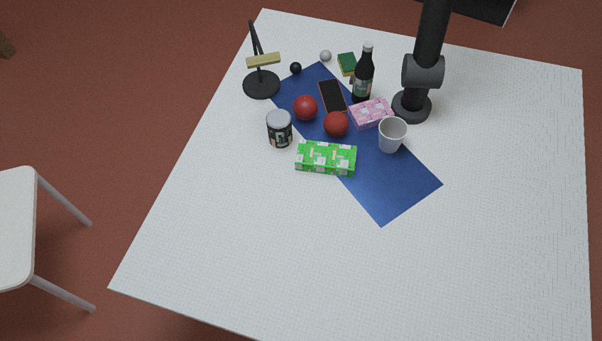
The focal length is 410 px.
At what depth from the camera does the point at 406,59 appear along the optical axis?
1.17 meters

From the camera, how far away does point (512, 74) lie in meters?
1.41

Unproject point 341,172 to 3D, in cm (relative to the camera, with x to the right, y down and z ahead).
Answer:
(11.7, 0.7, 119.8)

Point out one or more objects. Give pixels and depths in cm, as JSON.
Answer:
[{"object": "box", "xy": [326, 158], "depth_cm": 119.9}, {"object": "phone", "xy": [332, 96], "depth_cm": 136.4}, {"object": "can", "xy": [279, 128], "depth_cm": 117.9}, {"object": "sponge", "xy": [347, 63], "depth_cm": 141.2}]

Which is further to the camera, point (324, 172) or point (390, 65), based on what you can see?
point (390, 65)

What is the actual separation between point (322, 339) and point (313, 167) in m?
0.47

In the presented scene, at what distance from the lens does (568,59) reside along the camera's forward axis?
226.7 cm

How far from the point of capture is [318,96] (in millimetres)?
1374

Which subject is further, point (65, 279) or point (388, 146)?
point (65, 279)

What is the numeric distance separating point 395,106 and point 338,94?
0.19 m

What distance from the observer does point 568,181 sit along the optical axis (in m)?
1.19

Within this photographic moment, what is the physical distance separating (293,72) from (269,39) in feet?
0.70

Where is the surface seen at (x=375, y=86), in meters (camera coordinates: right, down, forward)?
(0.253, -0.285, 1.394)

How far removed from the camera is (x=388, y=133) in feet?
4.15

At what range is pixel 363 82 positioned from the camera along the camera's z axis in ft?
4.14

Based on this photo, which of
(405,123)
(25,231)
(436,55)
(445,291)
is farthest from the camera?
(25,231)

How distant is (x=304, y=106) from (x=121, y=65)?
59.81 inches

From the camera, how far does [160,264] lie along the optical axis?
1.09m
